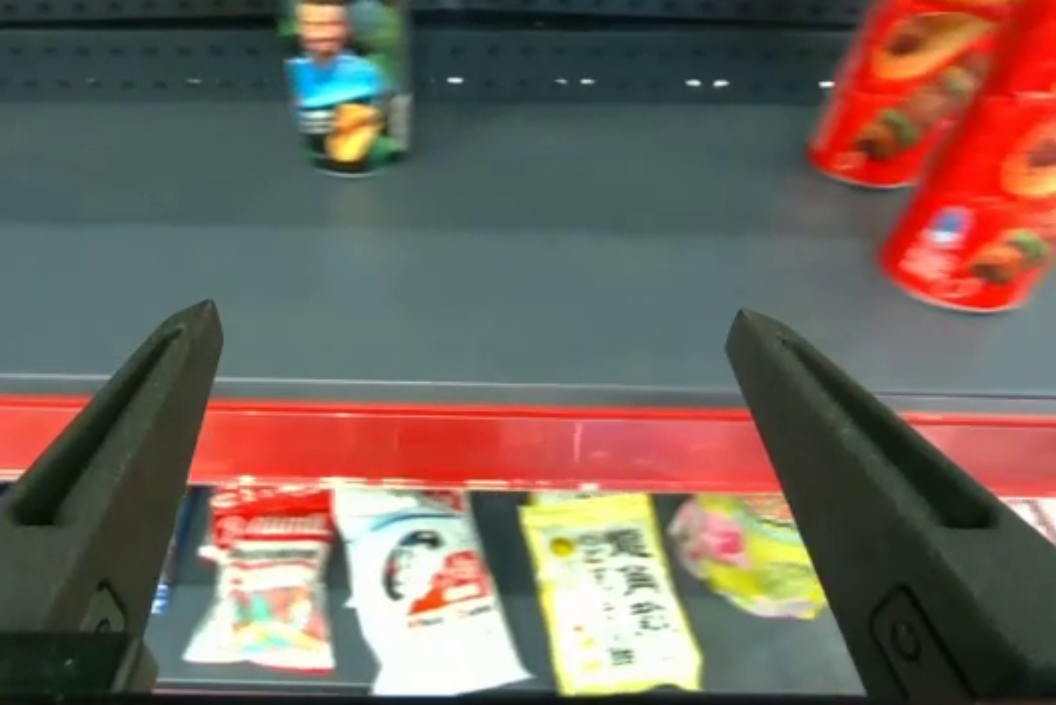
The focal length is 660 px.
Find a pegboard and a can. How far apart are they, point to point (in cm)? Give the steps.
Pegboard: at (667, 64), depth ≈ 46.6 cm
Can: at (344, 22), depth ≈ 34.6 cm
Difference across the image ≈ 21.6 cm
Depth difference = 46.6 - 34.6 = 12.0 cm
Total distance = sqrt(difference across the image^2 + depth difference^2) = sqrt(21.6^2 + 12.0^2) = 24.7 cm
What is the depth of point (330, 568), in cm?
62.1
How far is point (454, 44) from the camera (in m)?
0.46
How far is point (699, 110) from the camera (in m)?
0.47
